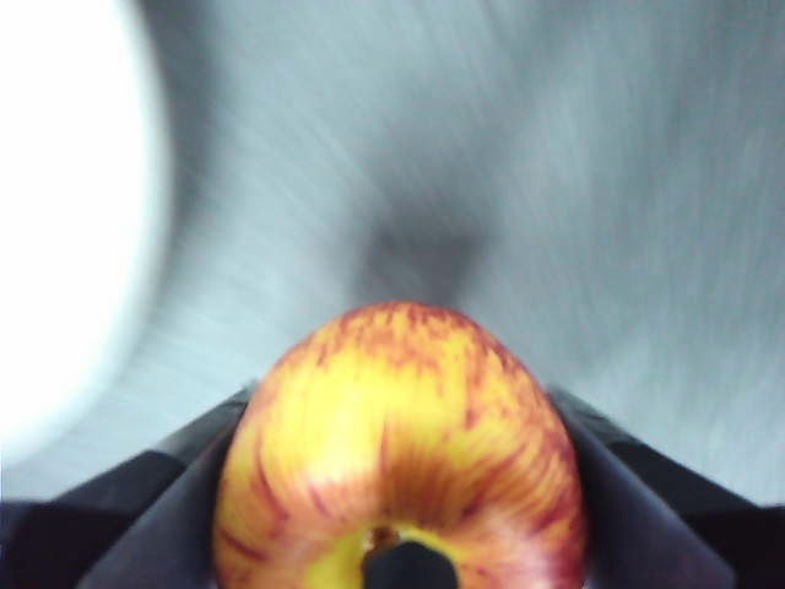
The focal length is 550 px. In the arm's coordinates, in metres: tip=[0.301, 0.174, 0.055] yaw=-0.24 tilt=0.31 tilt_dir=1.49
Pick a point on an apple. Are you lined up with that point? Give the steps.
Apple: at (399, 461)
Spot straight below the gripper: (401, 399)
Gap right in the picture ≈ 0.002 m
Gap up in the picture ≈ 0.005 m, after correcting for the viewing angle (in raw pixels, the point is below the landing spot)
Picture right, in the arm's axes = (cos(yaw), sin(yaw)) = (cos(-0.24), sin(-0.24)) = (0.971, -0.238)
Picture up, in the arm's axes = (-sin(yaw), cos(yaw)) = (0.238, 0.971)
Move = gap right * picture right + gap up * picture up = 0.002 * (0.971, -0.238) + 0.005 * (0.238, 0.971) = (0.003, 0.004) m
Target = tip + move = (0.301, 0.174) + (0.003, 0.004) = (0.304, 0.178) m
Distance to move = sqrt(0.003^2 + 0.004^2) = 0.005 m
Lined up (within 0.02 m)? 0.005 < 0.02, so yes
